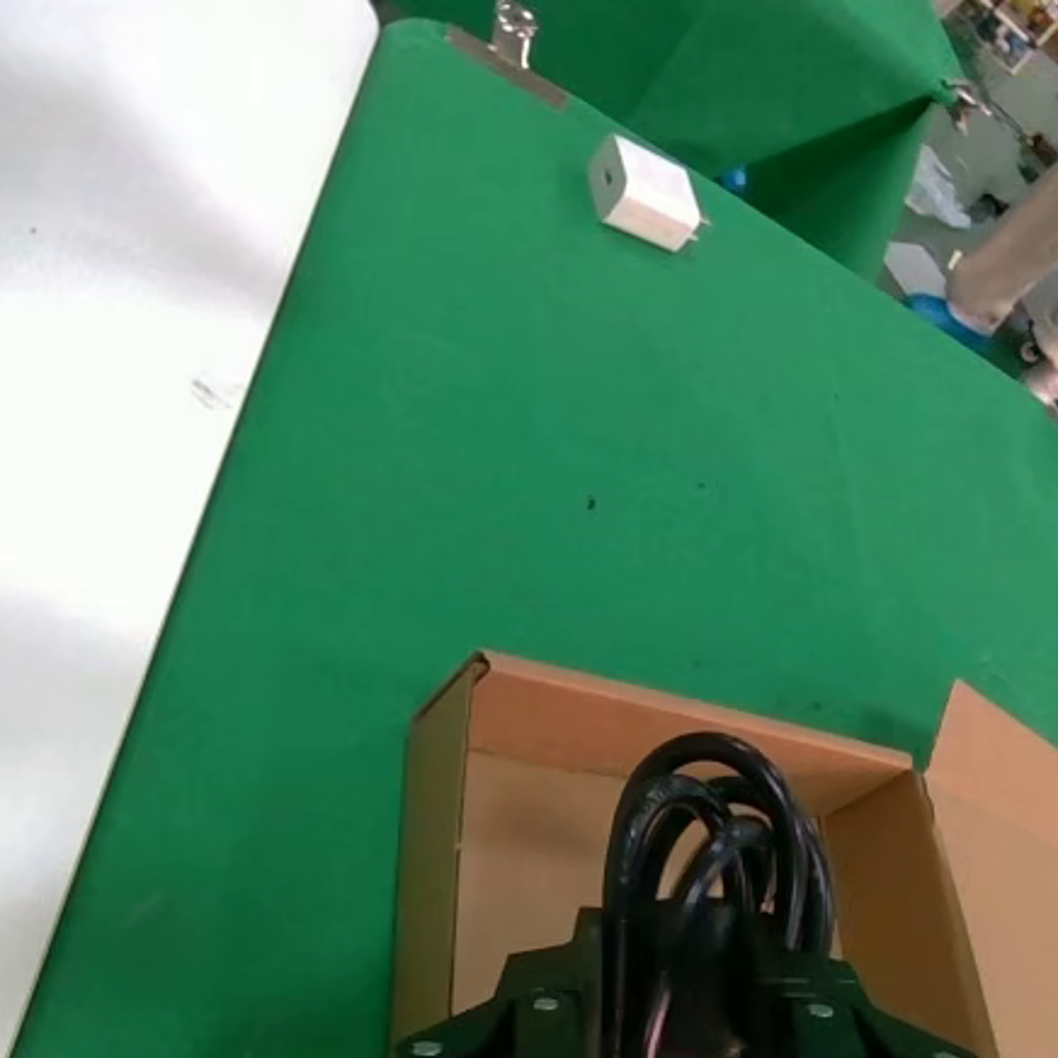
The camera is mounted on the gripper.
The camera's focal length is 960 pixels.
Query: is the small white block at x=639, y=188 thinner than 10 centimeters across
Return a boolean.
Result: true
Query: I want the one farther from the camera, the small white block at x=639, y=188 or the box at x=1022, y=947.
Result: The farther one is the small white block.
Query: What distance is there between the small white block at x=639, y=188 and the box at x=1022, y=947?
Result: roughly 41 centimeters
